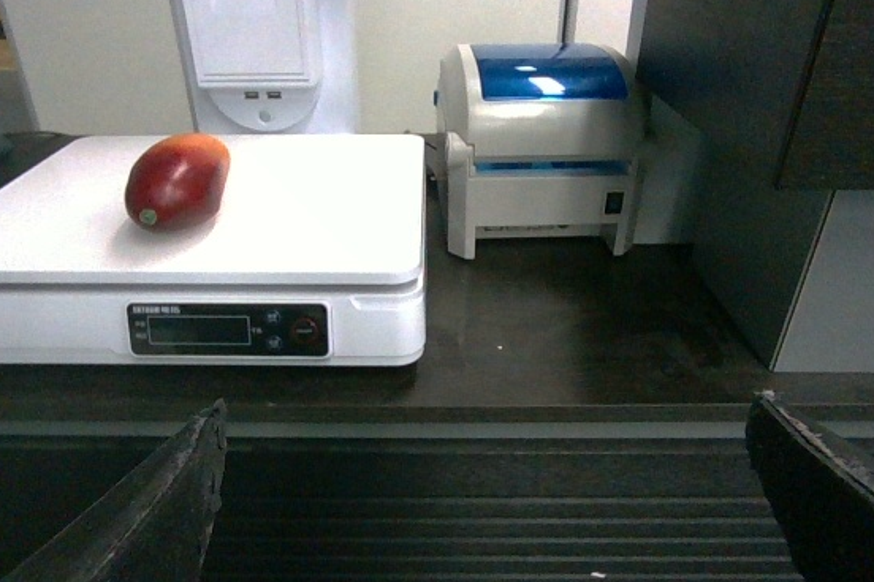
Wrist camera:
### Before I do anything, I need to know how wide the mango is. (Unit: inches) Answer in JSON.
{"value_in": 2.5}

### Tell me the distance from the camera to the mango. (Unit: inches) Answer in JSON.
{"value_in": 16.4}

